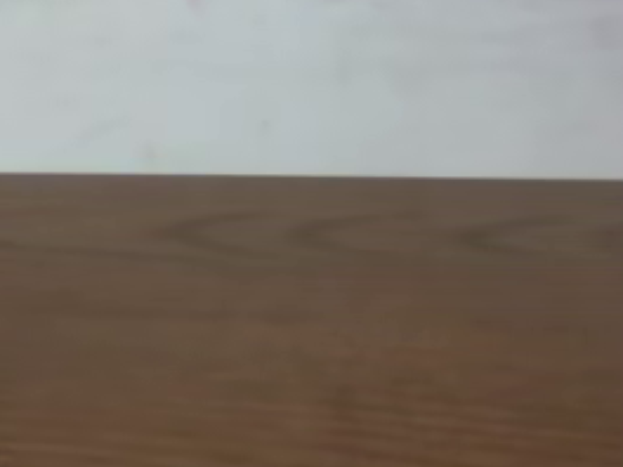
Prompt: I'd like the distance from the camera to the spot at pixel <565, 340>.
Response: 444 millimeters.

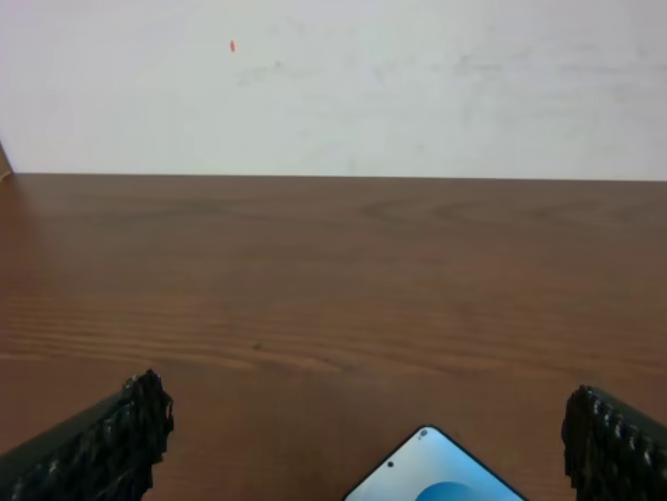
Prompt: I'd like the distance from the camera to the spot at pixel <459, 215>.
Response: 510 millimeters.

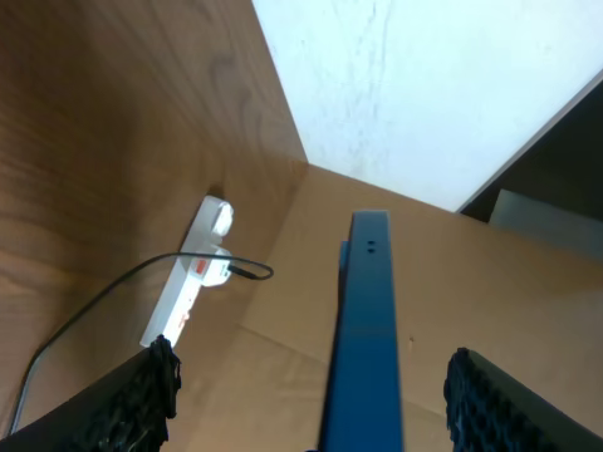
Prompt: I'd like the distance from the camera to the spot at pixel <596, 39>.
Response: 327 millimeters.

